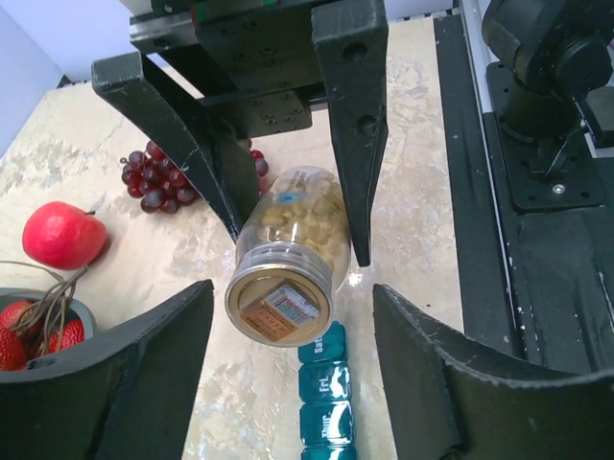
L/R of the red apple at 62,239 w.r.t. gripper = Left
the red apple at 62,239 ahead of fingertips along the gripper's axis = 176 mm
